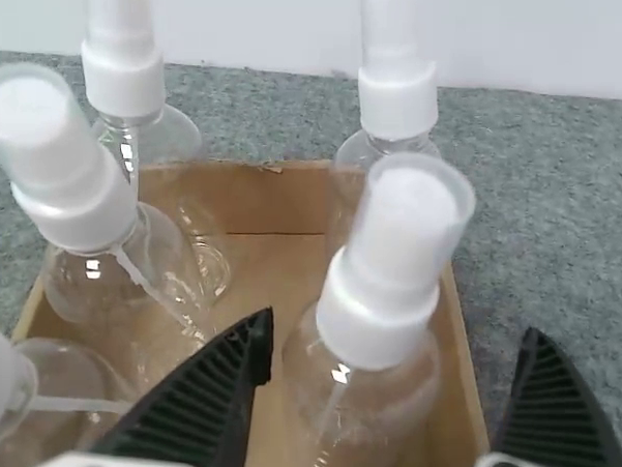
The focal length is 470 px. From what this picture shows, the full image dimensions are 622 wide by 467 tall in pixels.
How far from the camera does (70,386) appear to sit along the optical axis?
0.107 m

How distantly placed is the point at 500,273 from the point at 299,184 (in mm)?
109

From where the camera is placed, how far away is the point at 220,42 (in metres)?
0.335

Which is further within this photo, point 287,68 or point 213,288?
point 287,68

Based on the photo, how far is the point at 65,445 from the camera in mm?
104

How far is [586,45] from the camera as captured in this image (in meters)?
0.285

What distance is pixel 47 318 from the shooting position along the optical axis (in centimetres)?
17.2

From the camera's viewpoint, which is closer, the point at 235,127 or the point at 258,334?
the point at 258,334

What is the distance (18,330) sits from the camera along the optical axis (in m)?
0.161

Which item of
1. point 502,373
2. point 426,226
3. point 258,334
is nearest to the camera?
point 426,226

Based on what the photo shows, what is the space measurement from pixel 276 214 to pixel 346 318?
145 mm

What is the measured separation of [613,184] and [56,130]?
0.282 meters

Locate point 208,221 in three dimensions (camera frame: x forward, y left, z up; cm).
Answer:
(23.3, 5.1, 0.6)

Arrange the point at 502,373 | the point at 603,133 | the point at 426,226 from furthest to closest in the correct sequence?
the point at 603,133 → the point at 502,373 → the point at 426,226

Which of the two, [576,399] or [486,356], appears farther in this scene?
[486,356]

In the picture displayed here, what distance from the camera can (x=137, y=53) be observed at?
132 mm

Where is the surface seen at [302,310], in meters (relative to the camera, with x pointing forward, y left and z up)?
(0.216, 0.004, -0.036)

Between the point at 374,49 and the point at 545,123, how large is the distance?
21.7 centimetres

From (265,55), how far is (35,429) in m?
0.292

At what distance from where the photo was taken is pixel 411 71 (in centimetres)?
12.5

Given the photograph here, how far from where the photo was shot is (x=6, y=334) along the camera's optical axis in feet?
0.692

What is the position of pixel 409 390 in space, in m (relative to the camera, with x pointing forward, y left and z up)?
(0.108, -0.023, -0.036)

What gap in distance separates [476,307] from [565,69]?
18.6 centimetres
